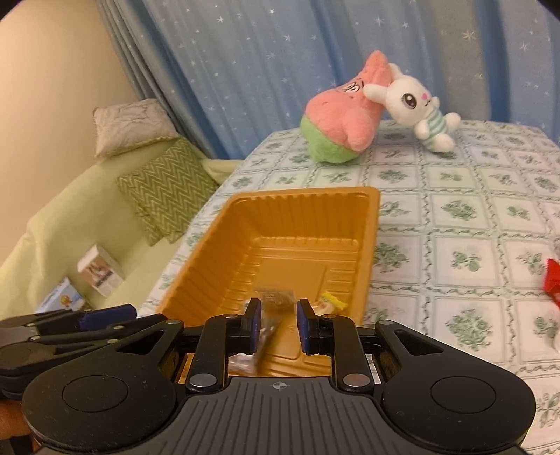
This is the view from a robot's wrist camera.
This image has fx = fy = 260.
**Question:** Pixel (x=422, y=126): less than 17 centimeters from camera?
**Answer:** No.

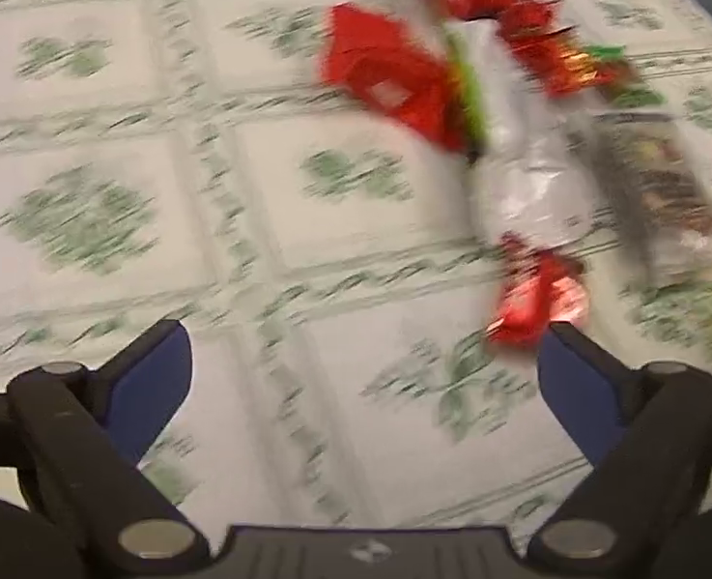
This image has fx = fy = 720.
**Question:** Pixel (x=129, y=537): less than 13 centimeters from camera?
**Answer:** Yes.

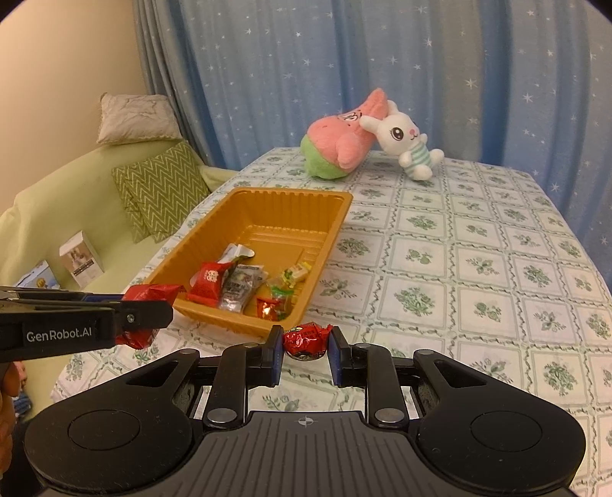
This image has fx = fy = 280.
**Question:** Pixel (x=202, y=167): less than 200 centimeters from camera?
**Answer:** Yes.

